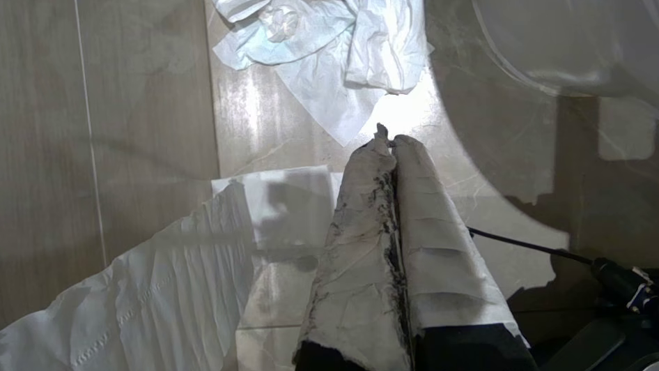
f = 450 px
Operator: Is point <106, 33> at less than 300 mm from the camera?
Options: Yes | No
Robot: No
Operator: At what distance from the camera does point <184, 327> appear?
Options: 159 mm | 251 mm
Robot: 251 mm
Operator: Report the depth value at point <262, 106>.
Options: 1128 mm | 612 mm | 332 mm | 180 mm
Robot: 612 mm
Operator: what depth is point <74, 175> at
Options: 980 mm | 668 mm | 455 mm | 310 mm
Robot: 310 mm
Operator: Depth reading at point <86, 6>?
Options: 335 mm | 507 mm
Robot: 335 mm
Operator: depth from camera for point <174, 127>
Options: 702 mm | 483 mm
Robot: 483 mm
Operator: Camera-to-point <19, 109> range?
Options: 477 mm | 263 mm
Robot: 263 mm
